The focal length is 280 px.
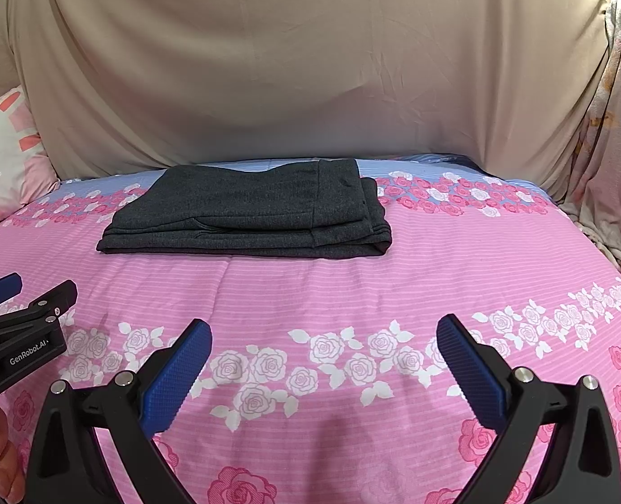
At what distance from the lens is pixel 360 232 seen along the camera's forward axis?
0.856ft

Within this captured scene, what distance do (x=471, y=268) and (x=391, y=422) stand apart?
0.179 m

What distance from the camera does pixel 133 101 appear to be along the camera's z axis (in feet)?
1.158

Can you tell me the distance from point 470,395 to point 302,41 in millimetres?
411

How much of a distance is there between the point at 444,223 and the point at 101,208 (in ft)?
1.701

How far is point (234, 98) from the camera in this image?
0.360 metres

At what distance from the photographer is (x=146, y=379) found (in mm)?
65

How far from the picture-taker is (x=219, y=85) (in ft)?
1.113

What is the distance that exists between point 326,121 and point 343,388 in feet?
1.259

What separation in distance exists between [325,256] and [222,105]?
0.295 meters

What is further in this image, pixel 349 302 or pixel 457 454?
pixel 349 302

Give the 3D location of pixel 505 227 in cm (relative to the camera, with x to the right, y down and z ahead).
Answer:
(26.9, -3.1, 31.2)

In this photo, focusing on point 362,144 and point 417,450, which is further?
point 362,144

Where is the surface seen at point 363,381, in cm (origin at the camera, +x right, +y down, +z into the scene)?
(3.3, 8.5, 16.2)

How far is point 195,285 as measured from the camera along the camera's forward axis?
0.754ft

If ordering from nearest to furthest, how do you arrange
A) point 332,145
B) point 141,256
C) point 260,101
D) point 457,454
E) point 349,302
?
point 457,454 < point 349,302 < point 141,256 < point 260,101 < point 332,145

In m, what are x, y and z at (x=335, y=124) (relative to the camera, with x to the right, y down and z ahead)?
(0.039, -0.206, 0.412)

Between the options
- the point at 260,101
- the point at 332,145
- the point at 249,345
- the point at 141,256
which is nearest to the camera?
the point at 249,345

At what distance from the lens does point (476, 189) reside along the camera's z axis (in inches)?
15.79

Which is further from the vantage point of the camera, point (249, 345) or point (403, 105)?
point (403, 105)

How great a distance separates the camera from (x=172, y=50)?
0.287 meters

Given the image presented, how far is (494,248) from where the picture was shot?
10.77 inches

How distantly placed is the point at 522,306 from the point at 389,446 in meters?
0.177
